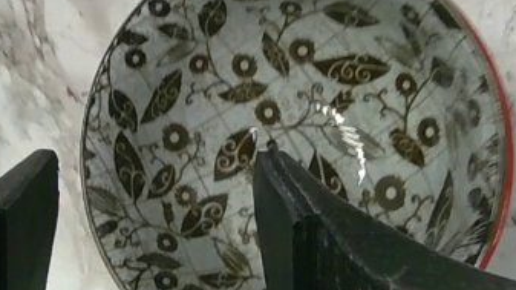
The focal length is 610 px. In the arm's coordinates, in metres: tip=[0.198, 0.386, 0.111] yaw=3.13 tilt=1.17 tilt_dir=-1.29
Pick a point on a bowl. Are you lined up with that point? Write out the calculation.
Bowl: at (311, 45)
Going straight down, the gripper lands at: (303, 176)
Error right in the image ~ 0.019 m
Error up in the image ~ 0.041 m
Image right, in the arm's axes = (cos(yaw), sin(yaw)) = (cos(3.13), sin(3.13)) = (-1.000, 0.012)
Image up, in the arm's axes = (-sin(yaw), cos(yaw)) = (-0.012, -1.000)
Move = error right * image right + error up * image up = 0.019 * (-1.000, 0.012) + 0.041 * (-0.012, -1.000) = (-0.019, -0.041) m
New position = tip + move = (0.198, 0.386) + (-0.019, -0.041) = (0.179, 0.345) m
Length of the move = sqrt((-0.019)**2 + (-0.041)**2) = 0.045 m
Lined up (within 0.02 m)? 0.045 >= 0.02, so no
